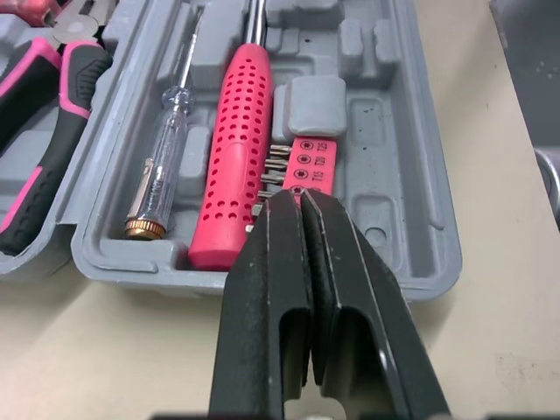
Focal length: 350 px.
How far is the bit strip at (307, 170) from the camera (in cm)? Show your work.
True span: about 2.4 cm
Endpoints: (266, 167), (334, 172)
Span in the image = sqrt((334 - 266)^2 + (172 - 167)^2) = 68 px
Distance from the camera = focal length * true span / span in the image = 350 * 2.4 / 68 = 12.4 cm
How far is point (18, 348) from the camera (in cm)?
10.6
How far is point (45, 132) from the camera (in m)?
0.139
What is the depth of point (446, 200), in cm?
10.6
